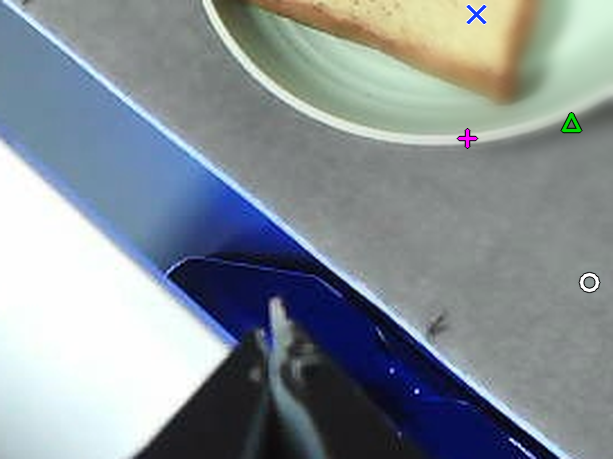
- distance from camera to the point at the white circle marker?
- 331 mm
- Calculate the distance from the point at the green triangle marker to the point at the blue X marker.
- 48 mm
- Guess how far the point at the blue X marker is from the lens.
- 333 mm
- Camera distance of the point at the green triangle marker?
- 341 mm
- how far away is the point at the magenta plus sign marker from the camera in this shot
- 324 mm
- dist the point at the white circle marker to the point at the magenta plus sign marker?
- 61 mm
